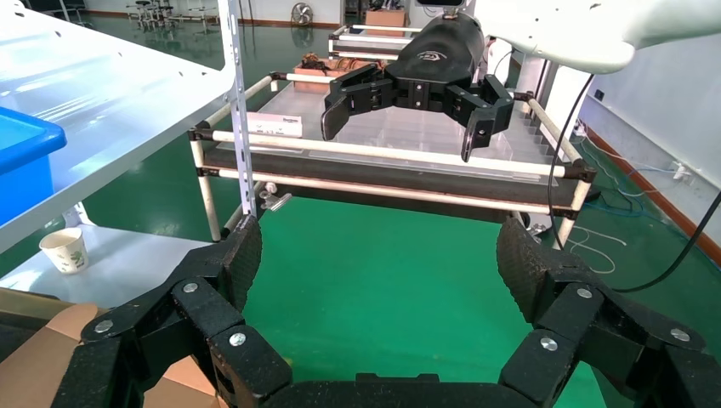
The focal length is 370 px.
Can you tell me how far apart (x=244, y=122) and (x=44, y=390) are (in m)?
0.46

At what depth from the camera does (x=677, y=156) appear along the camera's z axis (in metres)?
2.24

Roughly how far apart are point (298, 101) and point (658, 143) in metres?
2.43

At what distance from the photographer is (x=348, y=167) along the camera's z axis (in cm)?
101.9

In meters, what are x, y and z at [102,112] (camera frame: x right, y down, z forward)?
(-0.349, -0.130, 0.495)

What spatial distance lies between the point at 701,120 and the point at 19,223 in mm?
2924

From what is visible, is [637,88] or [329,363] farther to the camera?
[637,88]

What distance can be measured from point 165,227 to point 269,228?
1.58 meters

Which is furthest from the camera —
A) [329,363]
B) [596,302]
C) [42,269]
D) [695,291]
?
[695,291]

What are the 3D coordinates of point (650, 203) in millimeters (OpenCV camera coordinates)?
(1926, -33, 2438)

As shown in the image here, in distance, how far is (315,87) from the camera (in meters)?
1.47

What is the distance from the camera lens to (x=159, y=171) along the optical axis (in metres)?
2.50

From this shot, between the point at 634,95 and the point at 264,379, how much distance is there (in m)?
3.42

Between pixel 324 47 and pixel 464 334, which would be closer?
pixel 464 334

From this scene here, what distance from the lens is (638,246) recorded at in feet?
6.80

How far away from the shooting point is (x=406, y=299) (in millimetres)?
614

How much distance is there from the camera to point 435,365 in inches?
20.37

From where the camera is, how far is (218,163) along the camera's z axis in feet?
3.46

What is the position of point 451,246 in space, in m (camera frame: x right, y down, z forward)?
(0.178, 0.076, 0.730)

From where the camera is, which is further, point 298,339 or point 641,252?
point 641,252

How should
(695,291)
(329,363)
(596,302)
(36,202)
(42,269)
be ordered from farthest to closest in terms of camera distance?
1. (695,291)
2. (42,269)
3. (329,363)
4. (36,202)
5. (596,302)

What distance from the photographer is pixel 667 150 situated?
2318 millimetres

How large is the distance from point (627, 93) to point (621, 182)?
0.71 meters
